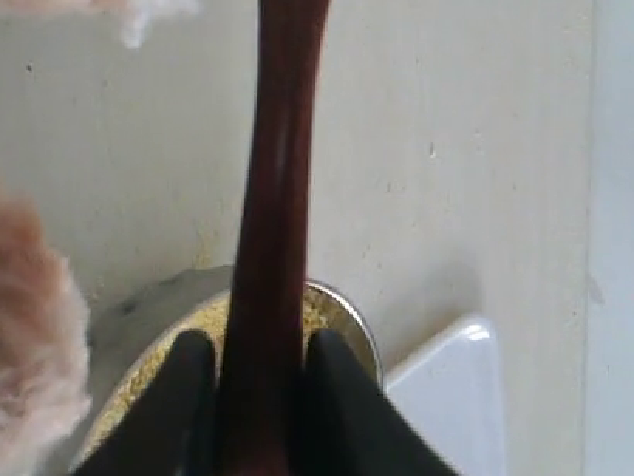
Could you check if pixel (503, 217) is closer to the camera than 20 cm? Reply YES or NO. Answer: NO
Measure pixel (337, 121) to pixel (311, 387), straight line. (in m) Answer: 0.251 m
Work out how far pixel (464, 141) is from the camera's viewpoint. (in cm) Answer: 41.3 cm
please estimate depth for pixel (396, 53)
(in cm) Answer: 35.9 cm
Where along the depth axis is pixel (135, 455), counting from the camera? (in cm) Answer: 8.1 cm
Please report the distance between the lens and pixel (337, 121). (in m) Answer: 0.342 m
